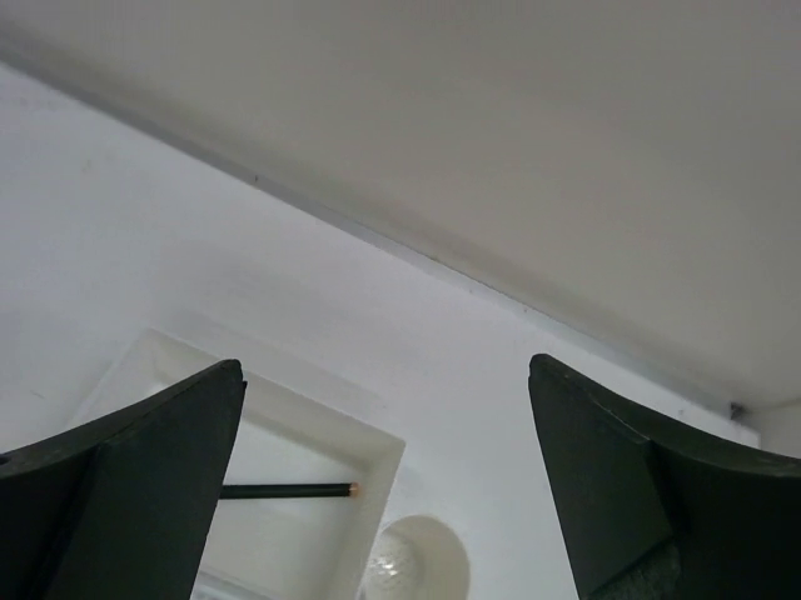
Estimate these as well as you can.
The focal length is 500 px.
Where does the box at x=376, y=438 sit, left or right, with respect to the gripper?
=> left
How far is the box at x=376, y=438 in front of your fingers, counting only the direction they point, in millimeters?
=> 76 millimeters
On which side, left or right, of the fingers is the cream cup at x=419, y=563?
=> right
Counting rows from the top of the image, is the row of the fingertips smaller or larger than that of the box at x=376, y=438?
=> smaller
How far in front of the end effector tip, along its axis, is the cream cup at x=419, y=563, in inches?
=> 0.6 inches
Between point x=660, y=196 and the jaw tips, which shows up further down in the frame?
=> the jaw tips
